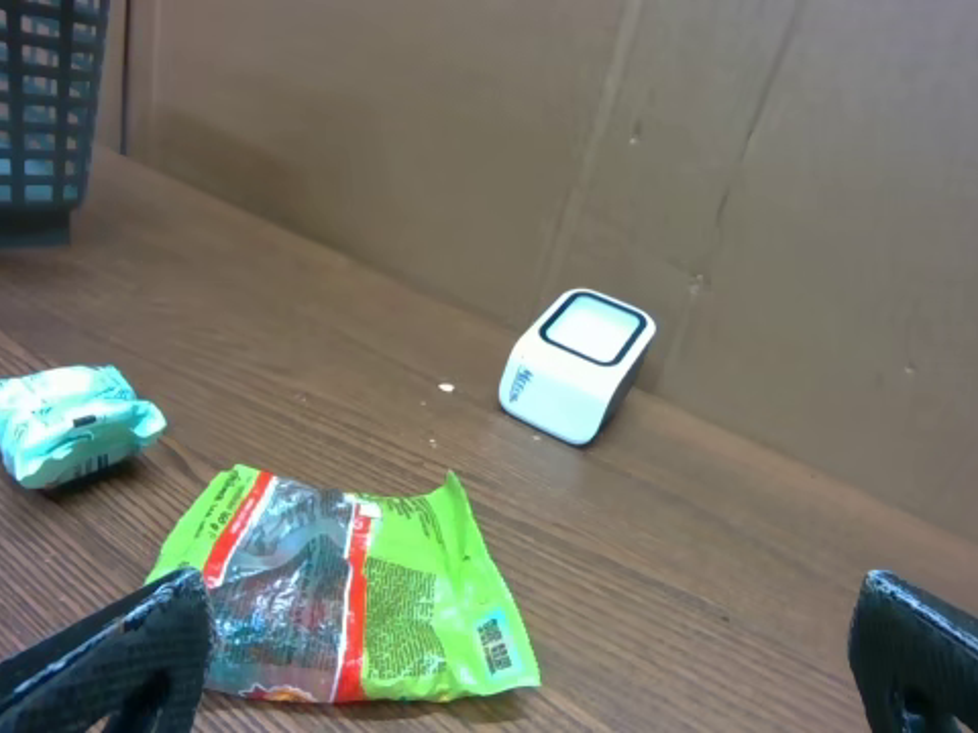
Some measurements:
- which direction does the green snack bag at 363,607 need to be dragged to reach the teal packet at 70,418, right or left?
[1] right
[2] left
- [2] left
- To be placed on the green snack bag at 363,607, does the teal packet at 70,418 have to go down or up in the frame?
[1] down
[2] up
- [1] down
